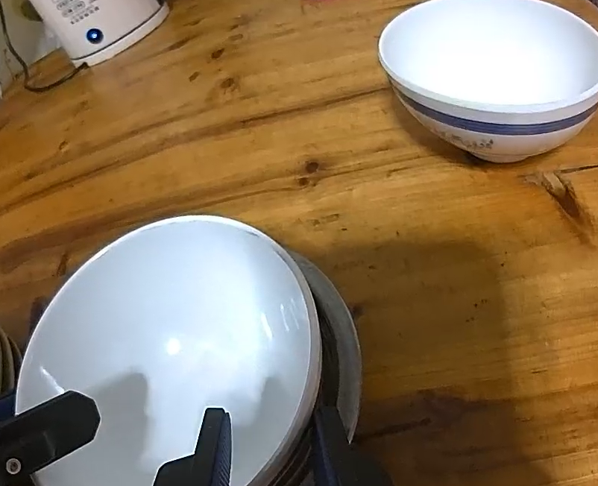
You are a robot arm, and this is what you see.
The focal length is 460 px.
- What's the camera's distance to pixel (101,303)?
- 17.1 centimetres or so.
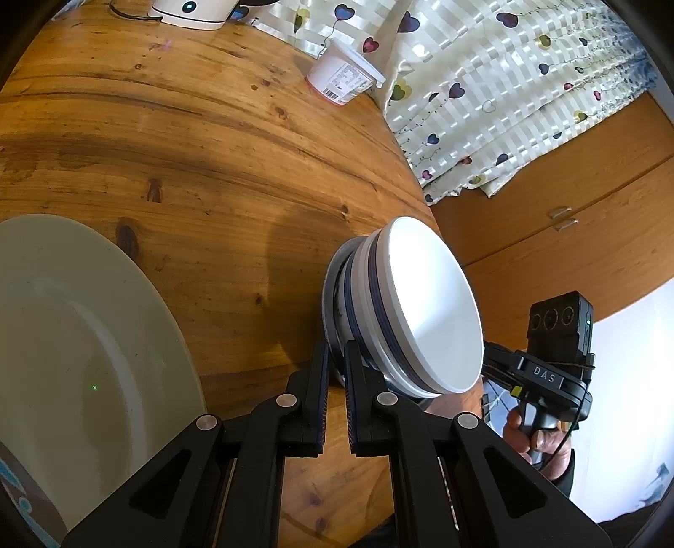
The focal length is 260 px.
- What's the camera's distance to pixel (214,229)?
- 14.5 centimetres or so.
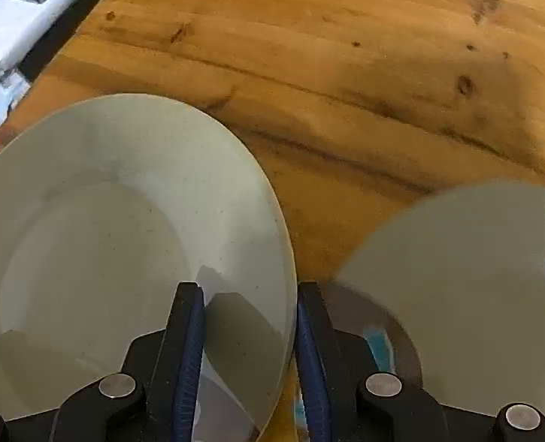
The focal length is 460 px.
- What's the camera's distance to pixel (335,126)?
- 21.5 centimetres or so.
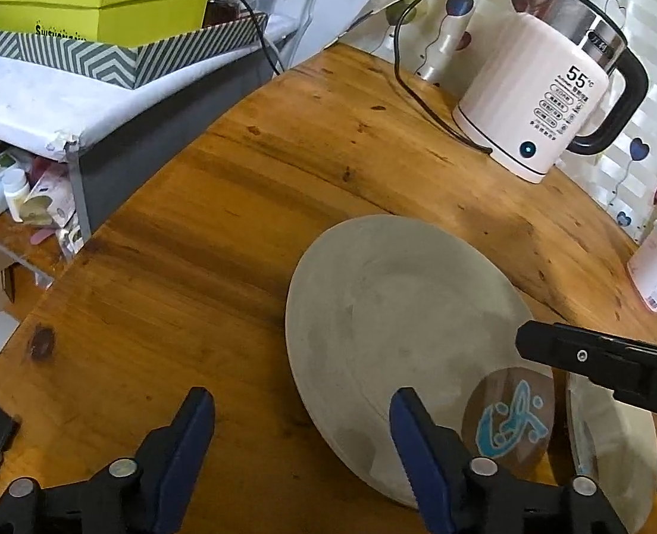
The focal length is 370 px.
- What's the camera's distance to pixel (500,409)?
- 14.8 centimetres or so.
